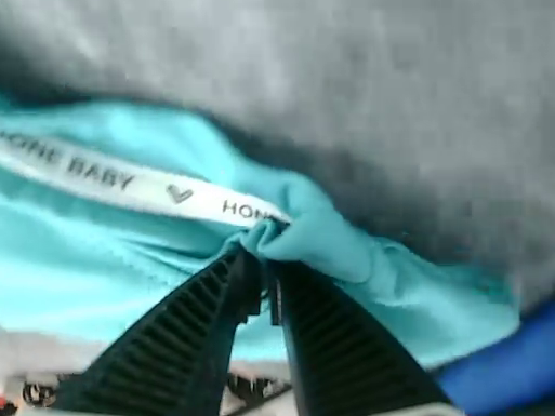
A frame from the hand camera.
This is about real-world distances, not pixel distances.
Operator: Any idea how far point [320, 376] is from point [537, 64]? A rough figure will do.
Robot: Looks like 6 centimetres.
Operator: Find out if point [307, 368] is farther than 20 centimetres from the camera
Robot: nope
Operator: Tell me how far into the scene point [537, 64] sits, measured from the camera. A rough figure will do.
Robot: The depth is 8 centimetres.
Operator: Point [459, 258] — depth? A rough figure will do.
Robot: I'd estimate 13 centimetres.
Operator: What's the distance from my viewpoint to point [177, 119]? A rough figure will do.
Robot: Roughly 10 centimetres from the viewpoint.
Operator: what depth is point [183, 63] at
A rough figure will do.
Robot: Its depth is about 9 centimetres.
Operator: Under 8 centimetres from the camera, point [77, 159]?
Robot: nope
